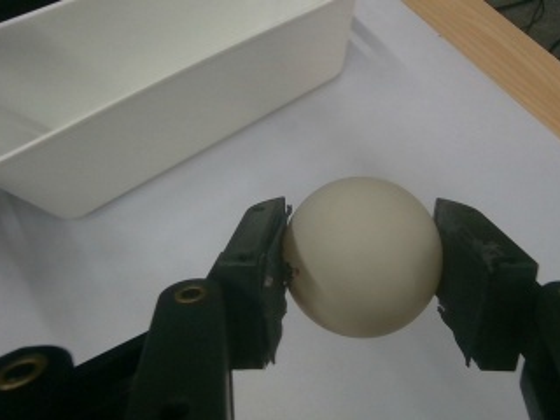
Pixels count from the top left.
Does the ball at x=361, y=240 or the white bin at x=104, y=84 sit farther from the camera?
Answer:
white bin
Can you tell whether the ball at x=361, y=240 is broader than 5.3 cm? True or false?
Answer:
false
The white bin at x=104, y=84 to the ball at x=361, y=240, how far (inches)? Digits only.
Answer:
12.0
